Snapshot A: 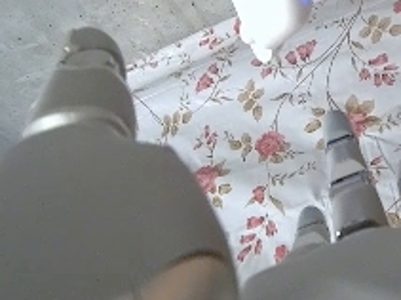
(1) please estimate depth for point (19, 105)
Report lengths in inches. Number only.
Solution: 50.4
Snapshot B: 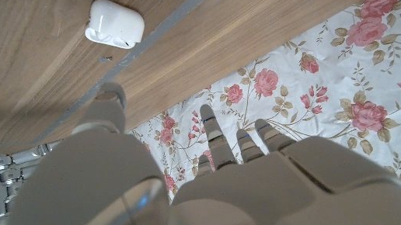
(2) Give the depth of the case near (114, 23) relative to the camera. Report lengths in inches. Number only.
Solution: 8.1
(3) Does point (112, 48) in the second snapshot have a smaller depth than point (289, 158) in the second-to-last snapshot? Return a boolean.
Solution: True
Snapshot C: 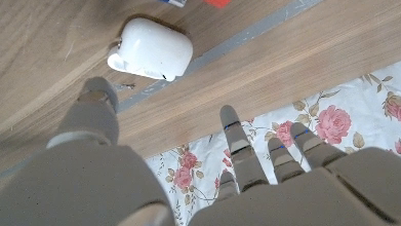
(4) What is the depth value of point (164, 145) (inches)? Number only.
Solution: 21.1
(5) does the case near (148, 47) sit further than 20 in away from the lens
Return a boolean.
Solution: False
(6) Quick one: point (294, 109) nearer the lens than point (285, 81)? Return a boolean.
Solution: False
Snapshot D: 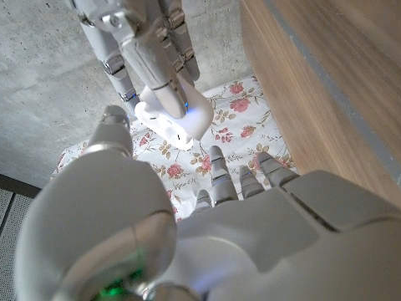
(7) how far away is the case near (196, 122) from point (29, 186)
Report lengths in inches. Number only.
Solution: 64.4
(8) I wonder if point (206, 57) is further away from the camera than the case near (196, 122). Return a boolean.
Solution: True
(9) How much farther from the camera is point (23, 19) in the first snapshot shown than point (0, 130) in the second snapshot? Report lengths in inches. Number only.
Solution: 24.9
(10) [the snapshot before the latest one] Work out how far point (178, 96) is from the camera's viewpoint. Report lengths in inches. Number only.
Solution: 12.6
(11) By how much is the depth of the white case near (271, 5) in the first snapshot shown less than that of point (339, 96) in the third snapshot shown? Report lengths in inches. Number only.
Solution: 8.6
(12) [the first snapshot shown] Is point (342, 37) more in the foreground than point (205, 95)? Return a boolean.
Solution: True
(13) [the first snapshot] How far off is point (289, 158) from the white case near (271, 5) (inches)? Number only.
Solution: 18.2
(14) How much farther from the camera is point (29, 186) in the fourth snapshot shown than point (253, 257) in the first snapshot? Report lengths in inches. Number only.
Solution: 26.6
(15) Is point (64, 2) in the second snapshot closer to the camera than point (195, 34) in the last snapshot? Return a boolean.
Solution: True
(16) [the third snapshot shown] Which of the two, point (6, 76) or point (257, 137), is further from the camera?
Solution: point (257, 137)
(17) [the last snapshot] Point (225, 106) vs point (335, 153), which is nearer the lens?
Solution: point (335, 153)
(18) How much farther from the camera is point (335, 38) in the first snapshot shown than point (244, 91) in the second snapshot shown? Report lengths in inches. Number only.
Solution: 6.8
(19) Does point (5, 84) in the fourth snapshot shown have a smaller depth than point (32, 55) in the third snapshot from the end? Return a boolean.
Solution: False
